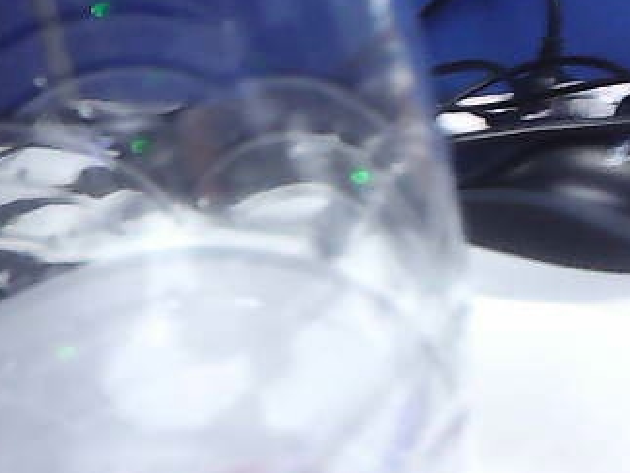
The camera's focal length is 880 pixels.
> Give me the range from the camera to the spot at pixel column 605, row 221. Measure in millimeters. Return JSON.
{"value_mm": 281}
> Camera-to-spot at pixel column 615, row 24 range (millimeters)? Return JSON.
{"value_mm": 475}
> Is the spot at pixel column 572, row 373 further away from the camera than the spot at pixel column 487, row 2? Return JSON.
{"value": false}
> Determine whether the spot at pixel column 609, row 130 is positioned at a distance of less than 200 millimeters from the camera. Return JSON.
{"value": false}
